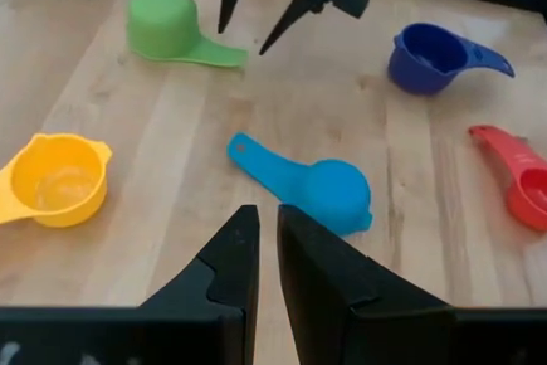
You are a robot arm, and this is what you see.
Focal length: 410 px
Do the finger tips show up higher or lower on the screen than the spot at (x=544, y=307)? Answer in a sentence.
The finger tips are higher in the picture.

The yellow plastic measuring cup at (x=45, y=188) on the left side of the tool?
yes

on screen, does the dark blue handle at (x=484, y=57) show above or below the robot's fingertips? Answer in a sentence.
In the image, the dark blue handle at (x=484, y=57) is above the robot's fingertips.

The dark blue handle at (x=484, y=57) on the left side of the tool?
no

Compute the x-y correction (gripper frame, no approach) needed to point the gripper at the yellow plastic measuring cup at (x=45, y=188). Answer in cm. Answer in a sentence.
It's 16.3 centimetres left and 8.6 centimetres down in the gripper's frame.

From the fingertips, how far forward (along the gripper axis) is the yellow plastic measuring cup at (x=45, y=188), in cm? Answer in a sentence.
Along where the gripper points, the separation between its tips and the yellow plastic measuring cup at (x=45, y=188) is 21.0 centimetres.

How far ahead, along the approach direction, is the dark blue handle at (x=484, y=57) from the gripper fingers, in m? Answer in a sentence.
The along-axis distance from the fingertips to the dark blue handle at (x=484, y=57) works out to 0.349 metres.

